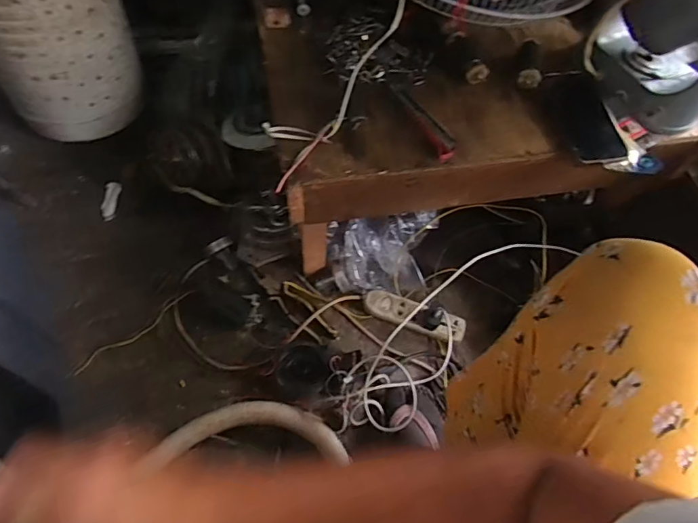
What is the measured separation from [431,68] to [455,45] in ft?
0.188

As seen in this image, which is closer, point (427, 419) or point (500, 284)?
point (427, 419)

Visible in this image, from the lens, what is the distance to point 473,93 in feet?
2.200

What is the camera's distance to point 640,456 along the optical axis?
1.237 ft

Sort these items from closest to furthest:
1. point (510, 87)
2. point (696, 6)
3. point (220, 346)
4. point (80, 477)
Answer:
point (80, 477) < point (696, 6) < point (510, 87) < point (220, 346)

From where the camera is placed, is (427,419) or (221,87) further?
(221,87)

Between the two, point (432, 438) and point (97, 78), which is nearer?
point (432, 438)

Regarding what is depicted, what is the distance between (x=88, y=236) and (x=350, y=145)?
562 mm

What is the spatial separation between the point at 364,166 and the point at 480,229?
1.095ft

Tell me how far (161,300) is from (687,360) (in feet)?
2.470

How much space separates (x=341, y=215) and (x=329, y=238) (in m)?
0.218

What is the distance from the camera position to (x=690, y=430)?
1.227 ft

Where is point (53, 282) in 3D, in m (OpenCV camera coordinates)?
(-0.506, 0.032, 0.822)

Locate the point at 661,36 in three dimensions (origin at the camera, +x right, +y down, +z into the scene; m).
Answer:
(0.404, -0.291, 0.576)

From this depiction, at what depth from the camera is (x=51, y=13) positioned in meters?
0.691

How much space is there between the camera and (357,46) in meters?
0.646

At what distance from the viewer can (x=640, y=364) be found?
378 mm

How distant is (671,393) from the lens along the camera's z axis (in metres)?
0.376

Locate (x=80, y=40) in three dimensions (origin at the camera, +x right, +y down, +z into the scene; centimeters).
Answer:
(-44.3, -36.8, 75.4)

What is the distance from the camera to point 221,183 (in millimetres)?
894

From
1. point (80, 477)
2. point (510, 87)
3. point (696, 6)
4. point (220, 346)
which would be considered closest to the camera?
point (80, 477)

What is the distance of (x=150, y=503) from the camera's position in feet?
0.972

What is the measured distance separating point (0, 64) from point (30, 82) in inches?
1.85
